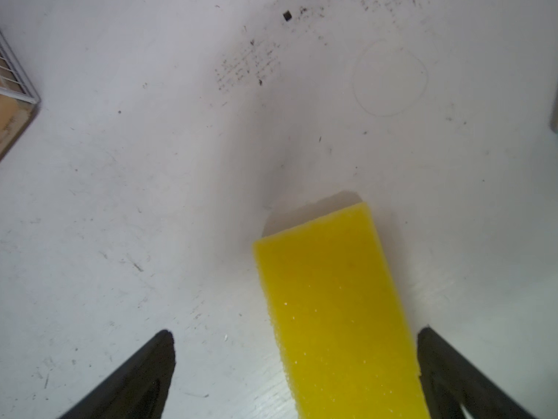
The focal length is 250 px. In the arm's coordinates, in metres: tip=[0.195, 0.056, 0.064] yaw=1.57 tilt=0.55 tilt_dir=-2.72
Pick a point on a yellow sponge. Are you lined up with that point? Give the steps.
Yellow sponge: at (342, 332)
Going straight down, the gripper lands at: (309, 307)
Gap right in the picture ≈ 0.016 m
Gap up in the picture ≈ -0.011 m
Picture right, in the arm's axes = (cos(yaw), sin(yaw)) = (cos(1.57), sin(1.57)) = (0.001, 1.000)
Picture up, in the arm's axes = (-sin(yaw), cos(yaw)) = (-1.000, 0.001)
Move = gap right × picture right + gap up × picture up = 0.016 × (0.001, 1.000) + (-0.011) × (-1.000, 0.001) = (0.011, 0.016) m
Goal = tip + move = (0.195, 0.056) + (0.011, 0.016) = (0.206, 0.072) m
Length of the move = √(0.011² + 0.016²) = 0.019 m
Lined up (within 0.02 m)? 0.019 < 0.02, so yes
